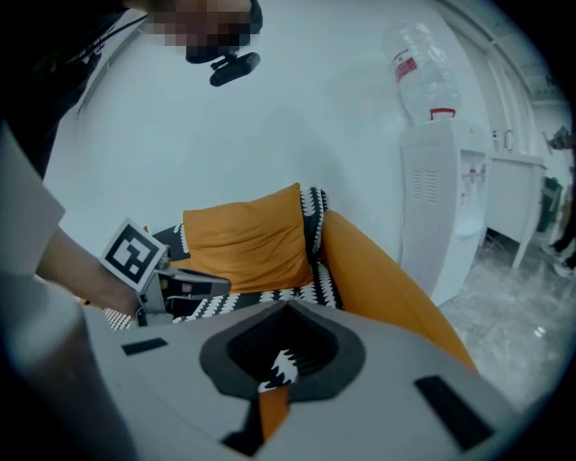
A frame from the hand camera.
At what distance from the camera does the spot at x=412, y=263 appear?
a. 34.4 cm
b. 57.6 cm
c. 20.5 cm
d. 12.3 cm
b
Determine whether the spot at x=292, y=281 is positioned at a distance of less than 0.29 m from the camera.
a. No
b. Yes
a
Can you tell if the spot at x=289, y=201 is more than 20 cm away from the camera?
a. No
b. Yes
b
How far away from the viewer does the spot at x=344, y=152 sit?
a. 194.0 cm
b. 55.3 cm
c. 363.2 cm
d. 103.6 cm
b
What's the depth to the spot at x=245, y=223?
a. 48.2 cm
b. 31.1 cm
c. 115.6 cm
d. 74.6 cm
a
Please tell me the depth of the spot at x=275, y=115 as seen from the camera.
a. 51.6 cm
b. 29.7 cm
a
